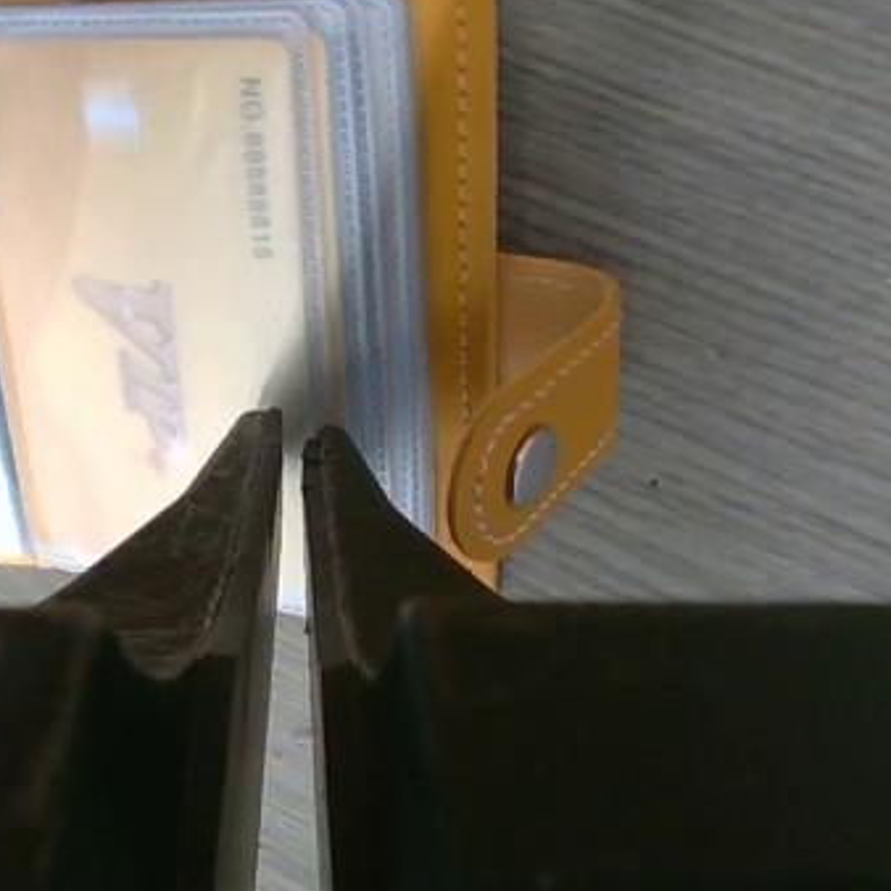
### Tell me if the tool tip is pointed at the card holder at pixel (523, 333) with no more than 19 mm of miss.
no

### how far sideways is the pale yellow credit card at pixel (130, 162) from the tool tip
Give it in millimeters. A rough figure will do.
22 mm to the left

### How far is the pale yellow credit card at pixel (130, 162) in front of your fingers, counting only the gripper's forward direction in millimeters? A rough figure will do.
26 mm

